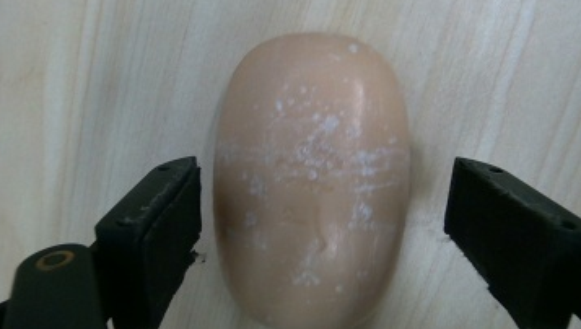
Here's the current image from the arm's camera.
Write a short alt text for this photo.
Smooth oval object between two gripper fingers
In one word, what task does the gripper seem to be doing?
Grasping
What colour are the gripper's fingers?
Black
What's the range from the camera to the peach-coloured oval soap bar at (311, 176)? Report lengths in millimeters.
95 mm.
